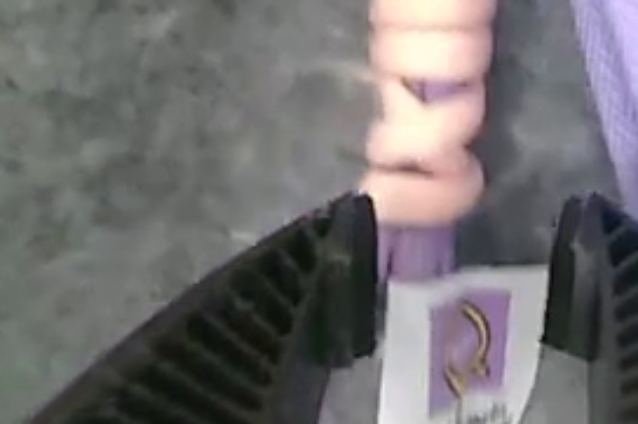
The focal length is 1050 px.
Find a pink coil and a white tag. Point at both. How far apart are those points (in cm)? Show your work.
Pink coil: pixel (432, 12), depth ≈ 12.4 cm
White tag: pixel (458, 387), depth ≈ 13.8 cm
Difference across the image ≈ 4.8 cm
Depth difference = 13.8 − 12.4 = 1.4 cm
Total distance = √(difference across the image² + depth difference²) = √(4.8² + 1.4²) = 5.0 cm
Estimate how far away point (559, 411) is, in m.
0.150
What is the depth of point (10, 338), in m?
0.148
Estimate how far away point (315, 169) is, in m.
0.144
